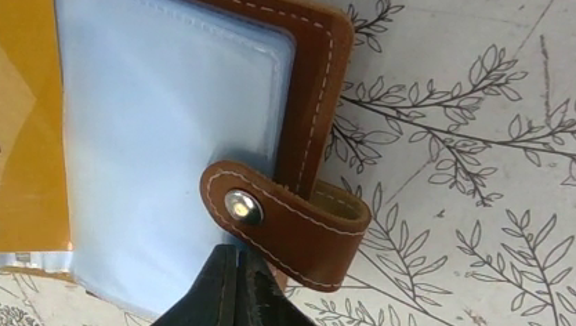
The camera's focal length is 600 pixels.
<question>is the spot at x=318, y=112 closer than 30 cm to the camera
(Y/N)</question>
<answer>Y.</answer>
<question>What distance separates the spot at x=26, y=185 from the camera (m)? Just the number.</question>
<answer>0.148</answer>
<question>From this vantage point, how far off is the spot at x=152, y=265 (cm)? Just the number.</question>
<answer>15.9</answer>
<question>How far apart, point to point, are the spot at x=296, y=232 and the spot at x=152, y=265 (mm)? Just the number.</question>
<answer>52</answer>
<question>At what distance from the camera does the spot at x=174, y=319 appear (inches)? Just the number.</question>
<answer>3.7</answer>
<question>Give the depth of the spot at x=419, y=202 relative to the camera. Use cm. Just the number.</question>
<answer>13.6</answer>
